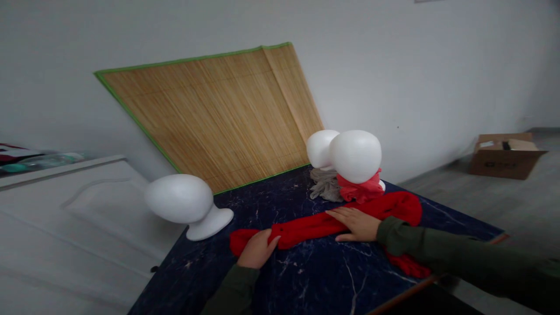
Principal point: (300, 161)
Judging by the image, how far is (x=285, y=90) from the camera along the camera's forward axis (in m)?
0.726

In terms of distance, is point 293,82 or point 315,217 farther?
point 293,82

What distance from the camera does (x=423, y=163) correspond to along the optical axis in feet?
5.883

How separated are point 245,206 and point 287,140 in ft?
1.642

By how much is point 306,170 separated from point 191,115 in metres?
0.686

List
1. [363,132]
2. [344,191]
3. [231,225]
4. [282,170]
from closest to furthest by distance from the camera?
1. [363,132]
2. [344,191]
3. [231,225]
4. [282,170]

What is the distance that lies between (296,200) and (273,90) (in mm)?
724

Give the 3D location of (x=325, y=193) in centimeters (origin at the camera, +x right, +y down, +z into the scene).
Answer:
(9.3, 15.8, 51.3)

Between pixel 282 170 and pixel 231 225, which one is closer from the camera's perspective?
pixel 231 225

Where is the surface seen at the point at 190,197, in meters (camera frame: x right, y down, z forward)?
(-0.329, 0.141, 0.409)

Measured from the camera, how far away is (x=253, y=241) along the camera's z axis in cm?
35.1

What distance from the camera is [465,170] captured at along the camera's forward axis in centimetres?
148.1

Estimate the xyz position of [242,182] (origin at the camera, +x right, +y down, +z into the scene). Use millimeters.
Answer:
(-350, 163, 829)

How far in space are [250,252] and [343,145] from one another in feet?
1.420

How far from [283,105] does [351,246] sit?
32.18 inches

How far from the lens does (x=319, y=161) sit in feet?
1.914

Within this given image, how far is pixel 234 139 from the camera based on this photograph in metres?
0.730

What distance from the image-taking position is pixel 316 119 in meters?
0.826

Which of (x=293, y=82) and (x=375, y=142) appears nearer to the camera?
(x=375, y=142)

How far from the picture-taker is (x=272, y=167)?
84.1 centimetres

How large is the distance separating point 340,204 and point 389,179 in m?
1.828

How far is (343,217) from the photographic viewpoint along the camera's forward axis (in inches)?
13.93

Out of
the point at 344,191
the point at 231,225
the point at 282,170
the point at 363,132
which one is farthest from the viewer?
the point at 282,170
